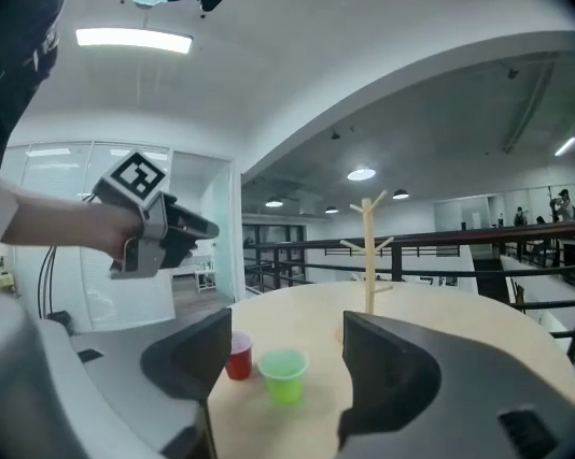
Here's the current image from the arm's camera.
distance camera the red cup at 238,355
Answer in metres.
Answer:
0.22
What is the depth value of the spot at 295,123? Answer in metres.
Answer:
1.48
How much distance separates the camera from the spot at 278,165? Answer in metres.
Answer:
4.18
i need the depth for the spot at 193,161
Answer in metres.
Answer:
2.04
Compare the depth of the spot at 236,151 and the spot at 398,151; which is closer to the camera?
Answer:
spot at 236,151
